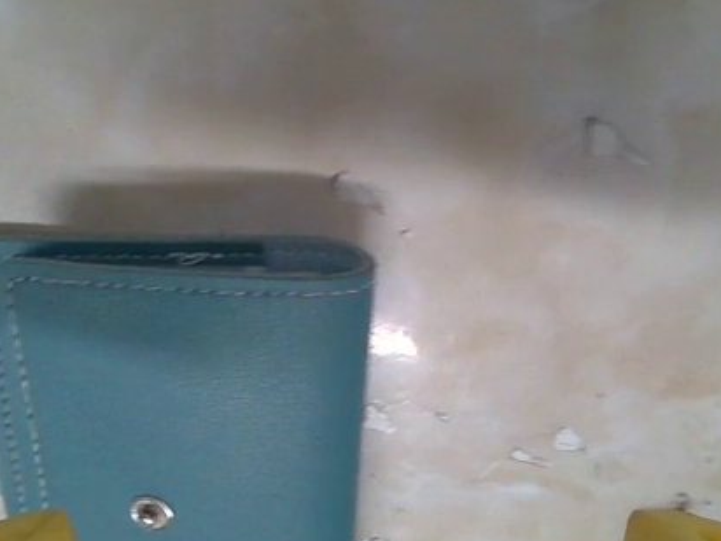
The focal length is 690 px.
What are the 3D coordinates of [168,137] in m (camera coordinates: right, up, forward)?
(-0.036, 0.025, 0.130)

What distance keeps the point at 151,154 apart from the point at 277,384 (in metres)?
0.05

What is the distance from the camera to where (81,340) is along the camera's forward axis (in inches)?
4.81

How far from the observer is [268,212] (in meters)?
0.14

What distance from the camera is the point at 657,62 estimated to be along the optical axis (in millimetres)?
134

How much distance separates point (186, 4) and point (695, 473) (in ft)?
0.53

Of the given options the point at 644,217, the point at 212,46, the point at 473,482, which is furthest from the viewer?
the point at 473,482

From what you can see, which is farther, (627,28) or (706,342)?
(706,342)

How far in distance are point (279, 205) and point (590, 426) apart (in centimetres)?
9.2

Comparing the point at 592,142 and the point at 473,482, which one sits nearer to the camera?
the point at 592,142

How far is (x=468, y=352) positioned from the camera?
0.507 ft

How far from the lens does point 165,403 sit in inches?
4.96

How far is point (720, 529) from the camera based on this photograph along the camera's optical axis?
0.272ft

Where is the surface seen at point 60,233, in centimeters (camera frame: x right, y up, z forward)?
(-5.9, 0.7, 13.4)

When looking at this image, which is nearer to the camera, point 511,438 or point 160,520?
point 160,520

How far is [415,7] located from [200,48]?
1.56 inches

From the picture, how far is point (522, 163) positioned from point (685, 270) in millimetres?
46

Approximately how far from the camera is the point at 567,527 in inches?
7.00

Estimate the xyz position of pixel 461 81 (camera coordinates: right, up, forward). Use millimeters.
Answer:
(19, 36, 132)

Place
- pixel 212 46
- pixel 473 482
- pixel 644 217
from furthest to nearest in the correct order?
pixel 473 482
pixel 644 217
pixel 212 46

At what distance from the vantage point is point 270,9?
12.3cm

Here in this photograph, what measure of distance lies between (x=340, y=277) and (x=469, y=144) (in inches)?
1.55

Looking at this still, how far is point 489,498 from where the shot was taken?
0.562 ft
